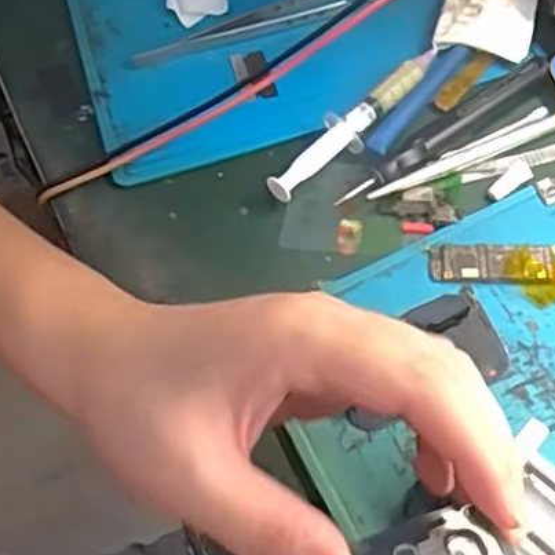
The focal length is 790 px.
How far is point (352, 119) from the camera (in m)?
0.411
